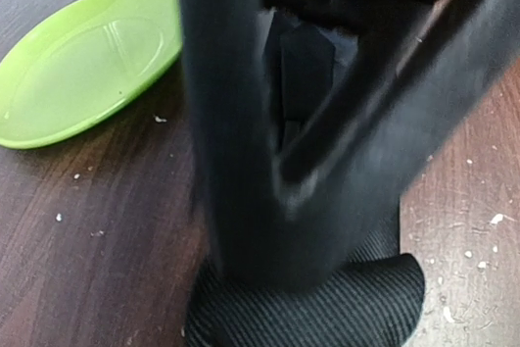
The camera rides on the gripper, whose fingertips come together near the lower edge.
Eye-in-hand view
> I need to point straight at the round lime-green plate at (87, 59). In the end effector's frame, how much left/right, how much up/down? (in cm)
Left: 13.5 cm, up: 7.4 cm.
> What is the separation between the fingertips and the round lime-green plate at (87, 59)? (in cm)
19.8 cm.
